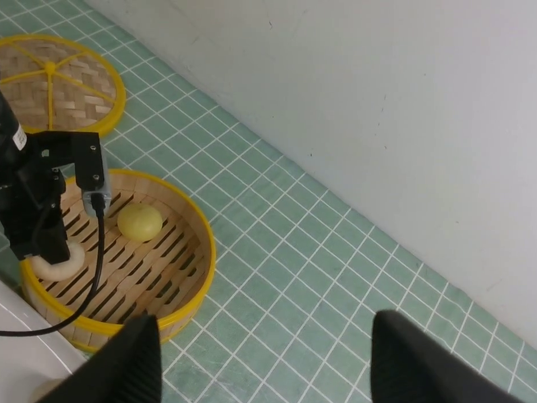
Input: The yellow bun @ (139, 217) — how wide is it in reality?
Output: About 0.055 m.
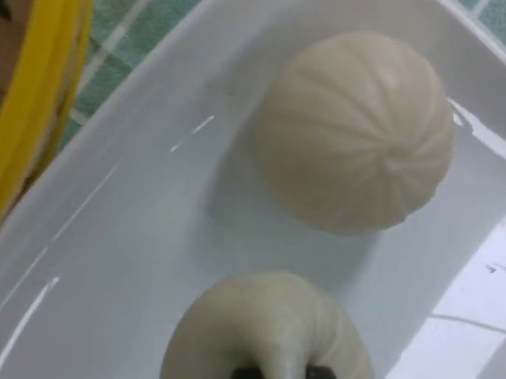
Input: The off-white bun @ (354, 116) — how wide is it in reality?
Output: About 0.050 m.
